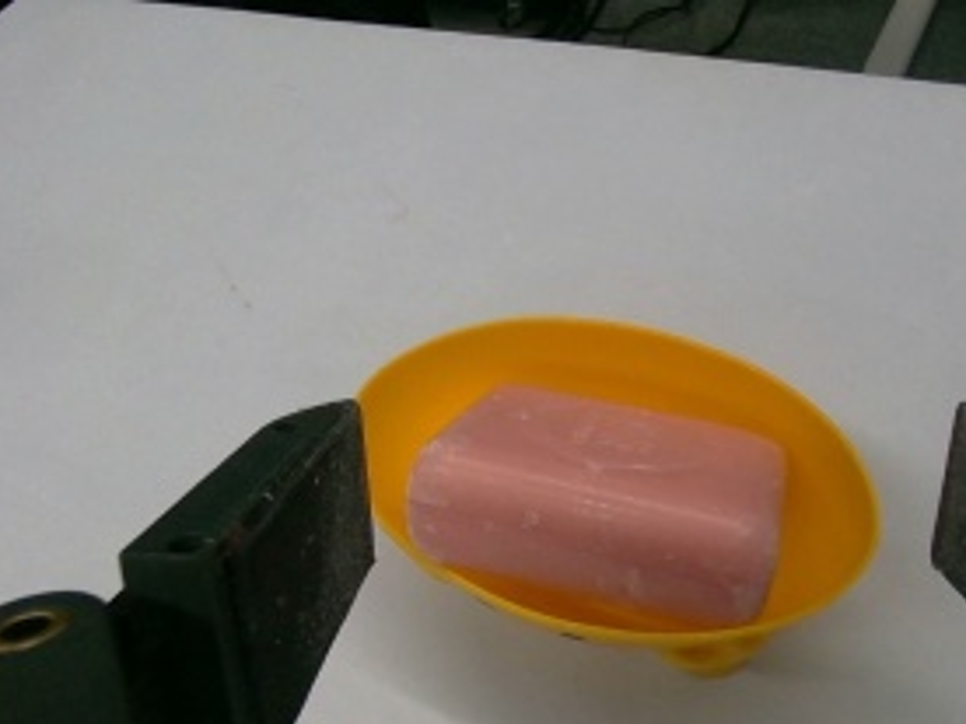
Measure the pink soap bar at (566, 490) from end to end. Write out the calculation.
Actual span: about 7.4 cm
Opposite edges: (420, 455), (777, 541)
Apparent span = sqrt((777 - 420)^2 + (541 - 455)^2) = 367 px
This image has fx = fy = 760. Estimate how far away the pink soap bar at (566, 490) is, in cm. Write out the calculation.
Distance = focal length * actual span / apparent span = 760 * 7.4 / 367 = 15.3 cm
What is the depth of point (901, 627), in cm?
19.8
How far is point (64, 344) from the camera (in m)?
0.31
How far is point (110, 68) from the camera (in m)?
0.42
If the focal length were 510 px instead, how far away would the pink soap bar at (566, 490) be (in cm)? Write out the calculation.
Distance = focal length * actual span / apparent span = 510 * 7.4 / 367 = 10.3 cm
